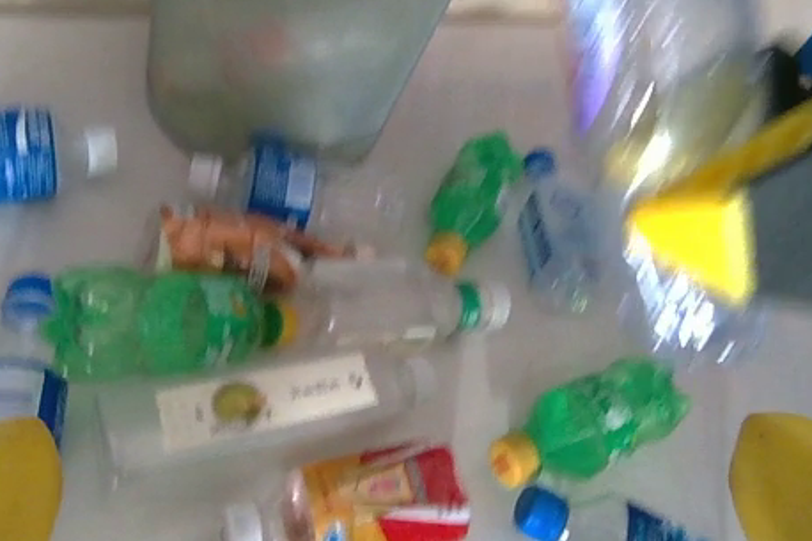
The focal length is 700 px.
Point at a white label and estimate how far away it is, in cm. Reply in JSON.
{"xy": [261, 401], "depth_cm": 38.2}
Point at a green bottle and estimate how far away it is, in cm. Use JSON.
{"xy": [596, 419], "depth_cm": 44.5}
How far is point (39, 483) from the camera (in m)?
0.091
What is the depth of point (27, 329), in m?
0.379
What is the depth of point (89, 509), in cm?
36.9
